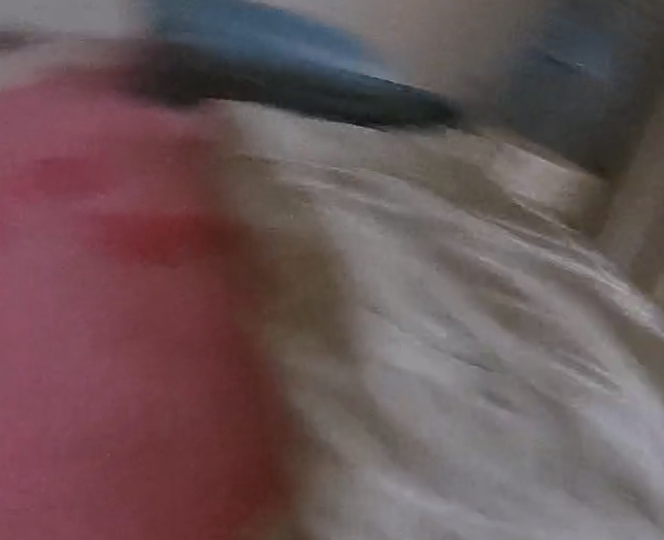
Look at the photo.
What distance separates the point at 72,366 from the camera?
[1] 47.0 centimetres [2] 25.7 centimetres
[2] 25.7 centimetres
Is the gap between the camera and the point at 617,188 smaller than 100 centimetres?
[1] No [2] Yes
[1] No
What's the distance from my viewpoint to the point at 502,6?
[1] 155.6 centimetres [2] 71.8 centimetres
[1] 155.6 centimetres
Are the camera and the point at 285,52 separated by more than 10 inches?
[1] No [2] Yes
[2] Yes
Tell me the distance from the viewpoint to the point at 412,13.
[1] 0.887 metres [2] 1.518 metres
[2] 1.518 metres
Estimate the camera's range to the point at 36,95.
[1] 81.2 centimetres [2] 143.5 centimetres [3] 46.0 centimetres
[3] 46.0 centimetres
